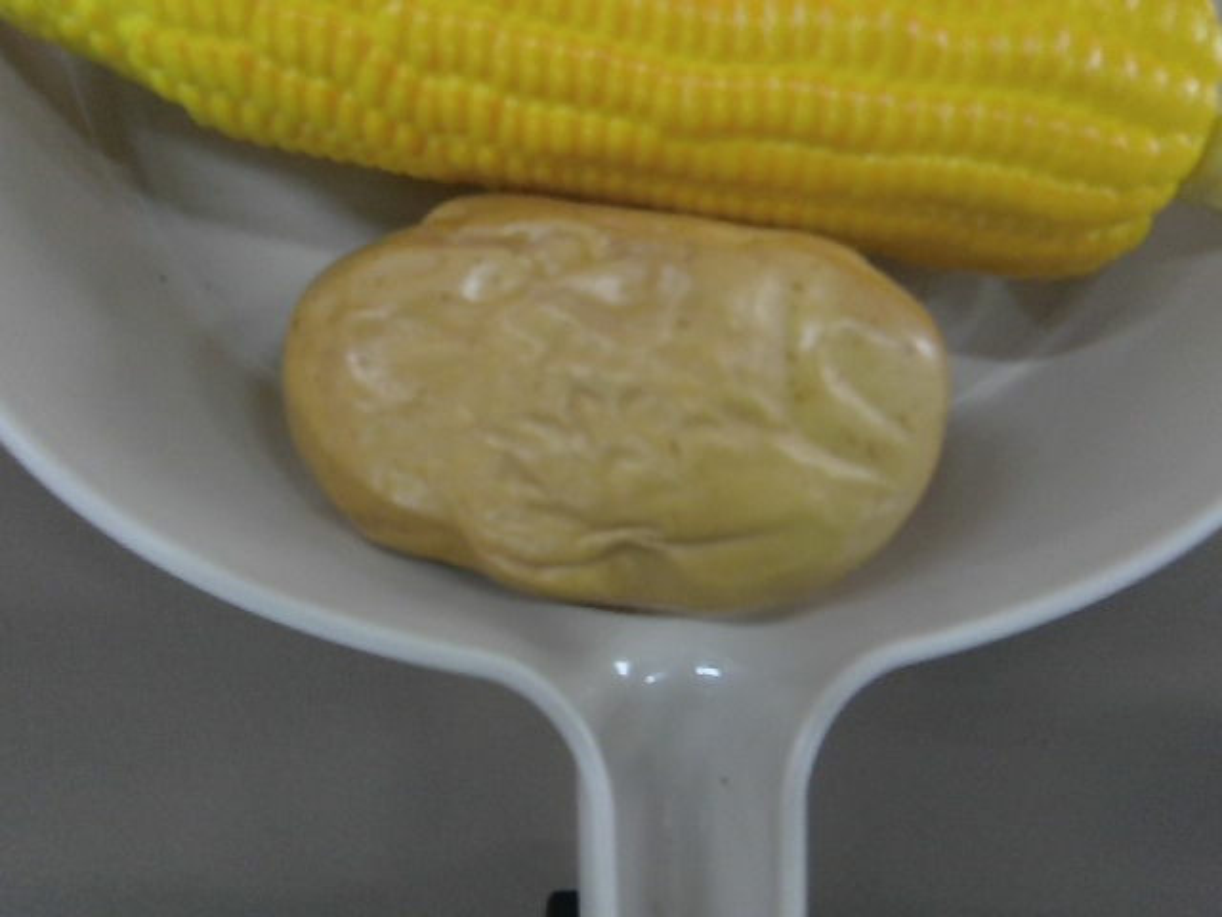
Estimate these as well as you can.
- To pick up the potato, how wide is it across? [centimeters]
- approx. 5.9 cm
- how far away is the potato from the camera in this shot
[centimeters]
- approx. 12.4 cm
- The potato — real length? [centimeters]
- approx. 9.8 cm
